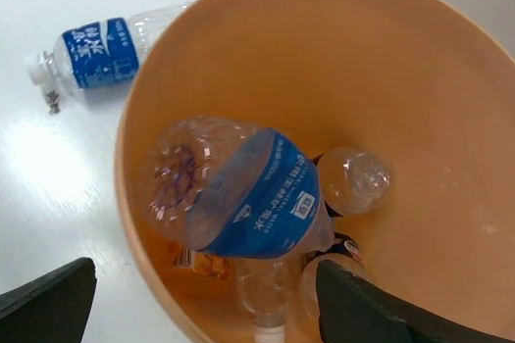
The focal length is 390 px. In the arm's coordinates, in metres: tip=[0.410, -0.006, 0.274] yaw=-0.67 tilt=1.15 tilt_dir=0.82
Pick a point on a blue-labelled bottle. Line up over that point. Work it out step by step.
Blue-labelled bottle: at (97, 54)
Spot straight below the gripper: (172, 303)
Gap right in the image ≈ -0.089 m
Gap up in the image ≈ 0.249 m
Image right, in the arm's axes = (cos(yaw), sin(yaw)) = (cos(-0.67), sin(-0.67)) = (0.784, -0.621)
Image up, in the arm's axes = (-sin(yaw), cos(yaw)) = (0.621, 0.784)
Move = gap right · image right + gap up · image up = -0.089 · (0.784, -0.621) + 0.249 · (0.621, 0.784) = (0.085, 0.250) m
Goal = tip + move = (0.410, -0.006) + (0.085, 0.250) = (0.495, 0.244) m
Distance to move = √(0.085² + 0.250²) = 0.264 m
Lined up before the move (within 0.02 m)? 0.264 ≥ 0.02, so no
